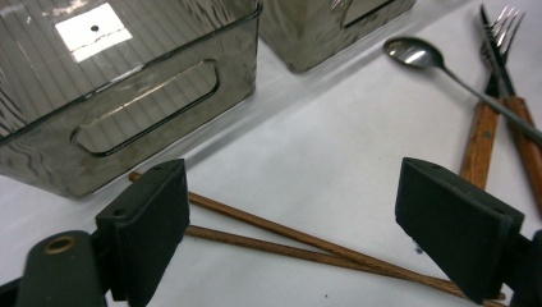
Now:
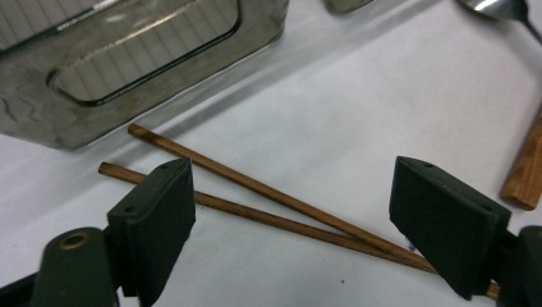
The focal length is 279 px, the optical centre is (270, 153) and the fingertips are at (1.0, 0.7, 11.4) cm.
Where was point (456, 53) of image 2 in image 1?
[397, 94]
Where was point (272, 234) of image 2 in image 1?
[258, 257]
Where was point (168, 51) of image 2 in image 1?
[161, 111]
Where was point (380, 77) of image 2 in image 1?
[338, 117]
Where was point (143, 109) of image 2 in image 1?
[142, 159]
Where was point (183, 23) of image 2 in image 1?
[173, 89]
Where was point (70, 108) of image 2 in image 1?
[83, 159]
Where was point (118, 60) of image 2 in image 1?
[119, 121]
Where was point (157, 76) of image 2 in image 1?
[153, 130]
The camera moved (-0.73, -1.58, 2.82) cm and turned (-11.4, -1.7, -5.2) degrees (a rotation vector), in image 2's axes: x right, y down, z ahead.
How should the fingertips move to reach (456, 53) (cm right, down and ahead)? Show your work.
In image 1: (397, 94)
Lens distortion: small
Without the rotation = (397, 94) rotated by (11.4, 1.7, 5.2) degrees = (423, 45)
Disparity in x = 423 - 456 = -33 px
Pixels from centre = 423 - 270 = 153 px
Depth = (focal length * move right - pixels from centre * move ahead) / disparity = (279 * (-0.73) - 153 * 2.82) / (-33) = (-203.67 - 431.46) / (-33) = -635.13 / (-33) = 19.2 cm
Right of the camera: about 13.0 cm
Down from the camera: about -7.0 cm
From the fingertips = (right, down, depth) - fingertips = (13.0, -7.0, 19.2) - (1.0, 0.7, 11.4) = (12.0, -7.7, 7.8) cm
Would the fingertips close on that exact spot? no
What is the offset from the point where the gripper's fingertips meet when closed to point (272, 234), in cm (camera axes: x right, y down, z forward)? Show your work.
In image 1: (258, 257)
Lens distortion: small
Without the rotation = (258, 257) rotated by (11.4, 1.7, 5.2) degrees = (260, 196)
Disparity in y = 196 - 234 = -38 px
Pixels from centre = 196 - 153 = 43 px
Depth = (focal length * move down - pixels from centre * move ahead) / disparity = (279 * (-1.58) - 43 * 2.82) / (-38) = (-440.82 - 121.26) / (-38) = -562.08 / (-38) = 14.8 cm
Right of the camera = (x - centre x) * depth / focal length = (272 - 270) * 14.8 / 279 = 0.1 cm
Down from the camera = (y - centre y) * depth / focal length = (234 - 153) * 14.8 / 279 = 4.3 cm
From the fingertips = (right, down, depth) - fingertips = (0.1, 4.3, 14.8) - (1.0, 0.7, 11.4) = (-0.9, 3.6, 3.4) cm
Would the fingertips close on that exact spot? no
